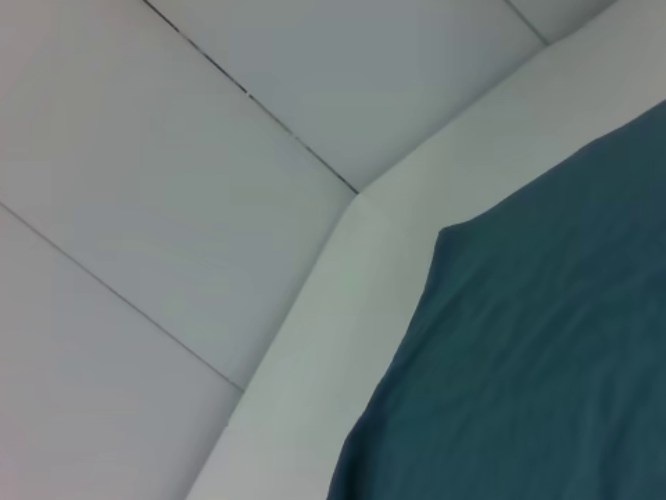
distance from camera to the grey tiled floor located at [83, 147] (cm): 104.9
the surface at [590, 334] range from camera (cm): 50.7
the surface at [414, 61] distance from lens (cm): 107.3
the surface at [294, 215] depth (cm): 120.6
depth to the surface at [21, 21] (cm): 105.6
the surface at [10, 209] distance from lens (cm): 97.1
